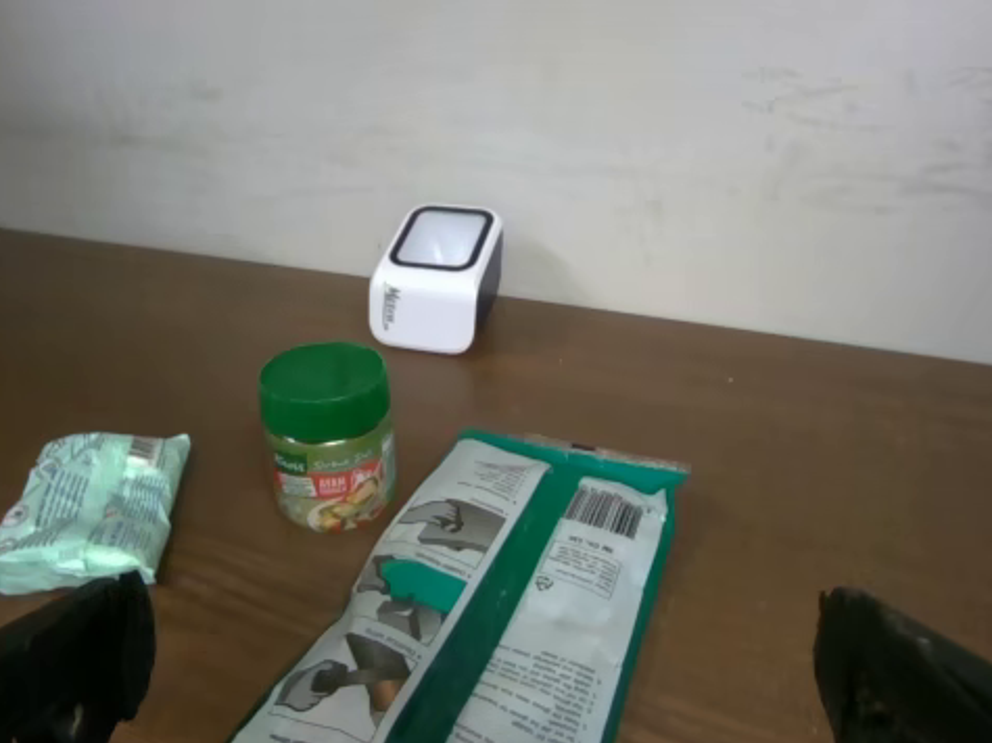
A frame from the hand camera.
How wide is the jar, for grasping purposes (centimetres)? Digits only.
6
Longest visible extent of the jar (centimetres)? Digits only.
10
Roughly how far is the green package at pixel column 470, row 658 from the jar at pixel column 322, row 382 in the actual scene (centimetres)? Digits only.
15
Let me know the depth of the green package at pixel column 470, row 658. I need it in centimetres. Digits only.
28
